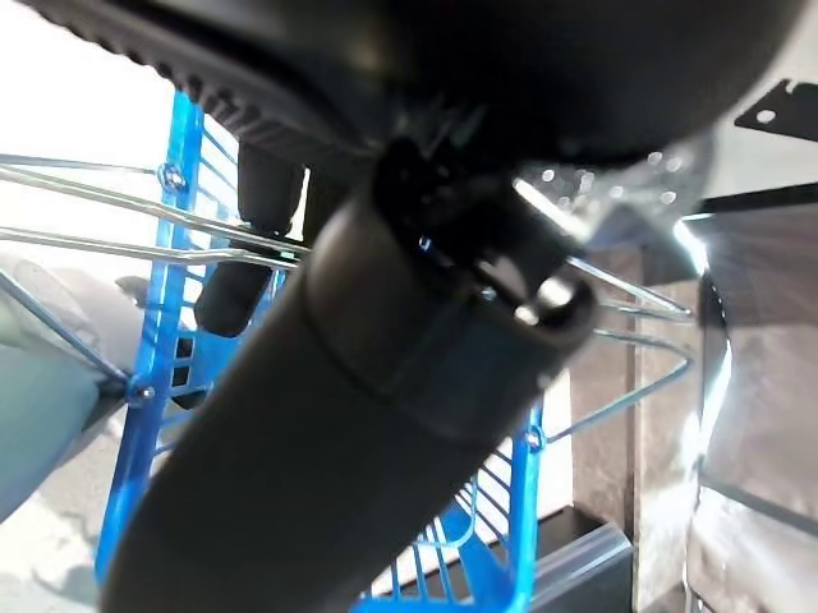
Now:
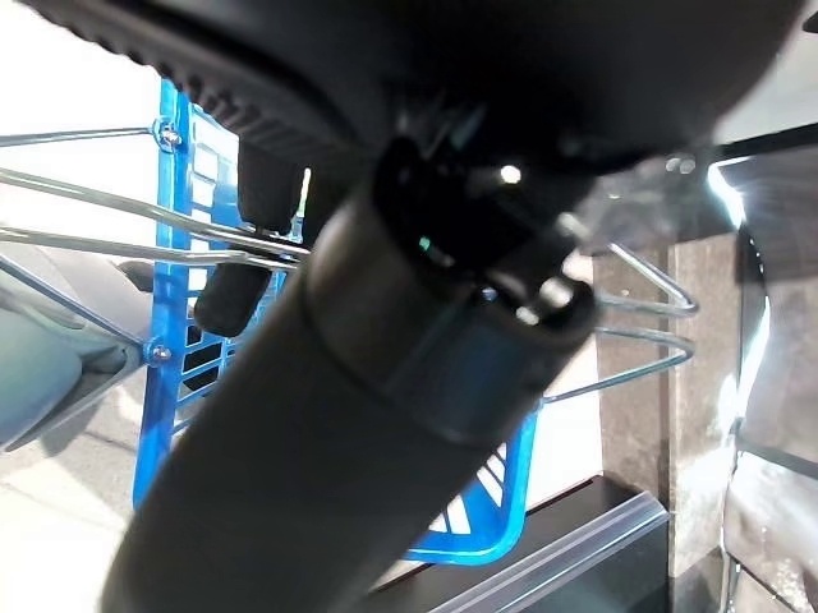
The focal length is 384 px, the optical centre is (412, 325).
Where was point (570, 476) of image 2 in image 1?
[544, 506]
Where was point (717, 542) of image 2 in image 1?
[680, 576]
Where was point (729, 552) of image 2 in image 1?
[691, 587]
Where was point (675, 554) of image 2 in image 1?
[638, 588]
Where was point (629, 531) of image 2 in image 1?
[595, 562]
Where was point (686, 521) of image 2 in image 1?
[650, 554]
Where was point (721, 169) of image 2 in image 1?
[687, 222]
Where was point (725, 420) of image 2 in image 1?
[688, 456]
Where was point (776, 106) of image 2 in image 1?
[731, 172]
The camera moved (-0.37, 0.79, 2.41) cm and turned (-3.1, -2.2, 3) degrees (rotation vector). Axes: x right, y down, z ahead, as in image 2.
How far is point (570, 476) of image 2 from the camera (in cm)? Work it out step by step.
Same point in image 1: (544, 506)
Lens distortion: small
Without the rotation = (544, 506) rotated by (3.1, 2.2, -3) degrees = (566, 476)
Disparity in x = 566 - 570 = -4 px, too small to triangulate
Depth by eye ≈ 74.2 cm
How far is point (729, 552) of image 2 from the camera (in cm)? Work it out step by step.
Same point in image 1: (691, 587)
Lens distortion: small
Without the rotation = (691, 587) rotated by (3.1, 2.2, -3) degrees = (717, 550)
Disparity in x = 717 - 729 = -12 px
Pixels from centre = 717 - 412 = 305 px
Depth = (focal length · move right - pixels from centre · move ahead) / disparity = (384 · (-0.37) - 305 · 2.41) / (-12) = (-142.08 - 735.05) / (-12) = -877.13 / (-12) = 73.1 cm
